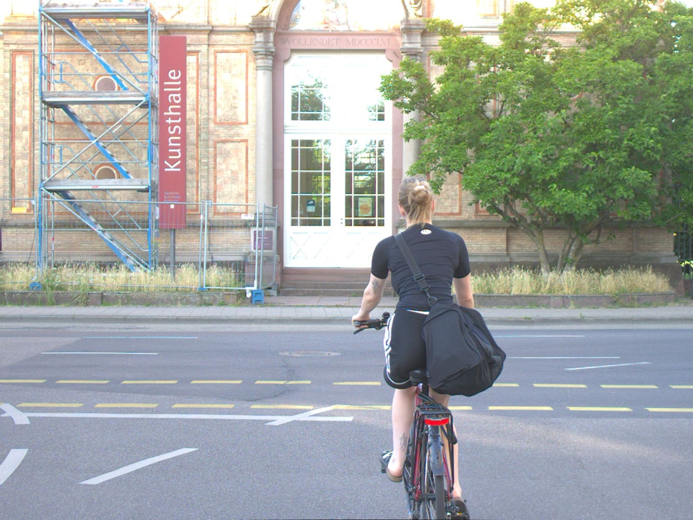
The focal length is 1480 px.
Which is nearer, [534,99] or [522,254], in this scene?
[534,99]

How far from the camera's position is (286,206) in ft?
118

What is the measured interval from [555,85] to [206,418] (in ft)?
69.9

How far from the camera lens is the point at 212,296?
31806 mm

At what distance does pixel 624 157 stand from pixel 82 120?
43.6ft

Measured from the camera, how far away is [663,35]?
31344 mm

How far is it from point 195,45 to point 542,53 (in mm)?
7893

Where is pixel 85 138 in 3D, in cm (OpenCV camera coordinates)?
(-636, -293, 3619)

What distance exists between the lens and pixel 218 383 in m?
15.3

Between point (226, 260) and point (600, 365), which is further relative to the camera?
point (226, 260)

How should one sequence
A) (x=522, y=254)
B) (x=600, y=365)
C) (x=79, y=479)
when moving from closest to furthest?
(x=79, y=479)
(x=600, y=365)
(x=522, y=254)

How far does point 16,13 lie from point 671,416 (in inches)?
1086

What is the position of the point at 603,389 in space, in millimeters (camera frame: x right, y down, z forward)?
(2605, 1302, 15035)

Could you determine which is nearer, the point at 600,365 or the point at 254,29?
the point at 600,365

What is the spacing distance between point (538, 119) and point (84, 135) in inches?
446

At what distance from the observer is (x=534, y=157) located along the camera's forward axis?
30.7m

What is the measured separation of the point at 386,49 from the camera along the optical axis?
1421 inches

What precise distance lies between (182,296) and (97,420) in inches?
764

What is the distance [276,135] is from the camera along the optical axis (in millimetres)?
35650

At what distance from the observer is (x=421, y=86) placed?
3208cm

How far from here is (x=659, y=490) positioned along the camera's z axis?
30.3 feet

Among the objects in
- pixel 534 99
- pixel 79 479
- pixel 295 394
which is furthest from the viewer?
pixel 534 99

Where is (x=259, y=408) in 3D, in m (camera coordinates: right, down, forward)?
(-0.78, 1.32, 13.24)
